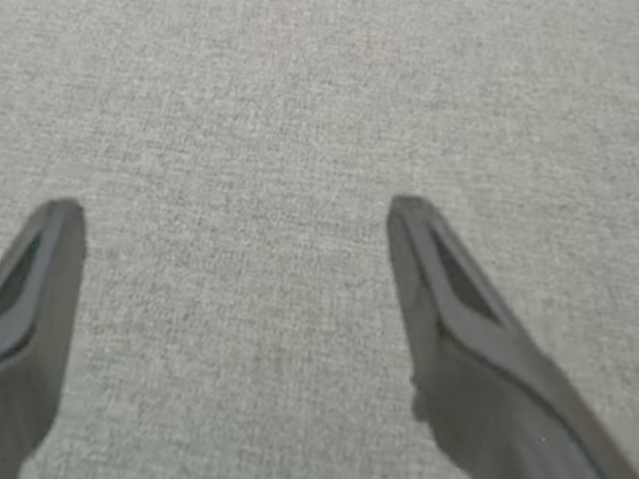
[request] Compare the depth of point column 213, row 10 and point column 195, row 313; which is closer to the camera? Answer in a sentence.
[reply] In the comparison between point column 213, row 10 and point column 195, row 313, the closer to the camera is point column 195, row 313.
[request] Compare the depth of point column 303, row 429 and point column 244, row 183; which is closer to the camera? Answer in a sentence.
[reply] In the comparison between point column 303, row 429 and point column 244, row 183, the closer to the camera is point column 303, row 429.
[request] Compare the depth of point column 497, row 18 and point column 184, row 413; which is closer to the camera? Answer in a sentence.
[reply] In the comparison between point column 497, row 18 and point column 184, row 413, the closer to the camera is point column 184, row 413.
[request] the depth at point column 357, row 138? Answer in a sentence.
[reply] The depth of point column 357, row 138 is 210 mm.
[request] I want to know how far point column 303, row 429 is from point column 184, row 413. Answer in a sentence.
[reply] From point column 303, row 429 to point column 184, row 413 it is 23 mm.
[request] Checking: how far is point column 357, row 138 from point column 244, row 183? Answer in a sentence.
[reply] A string stretched from point column 357, row 138 to point column 244, row 183 would measure 36 mm.
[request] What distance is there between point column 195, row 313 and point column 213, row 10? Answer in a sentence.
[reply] As the crow flies, point column 195, row 313 to point column 213, row 10 is 117 mm.
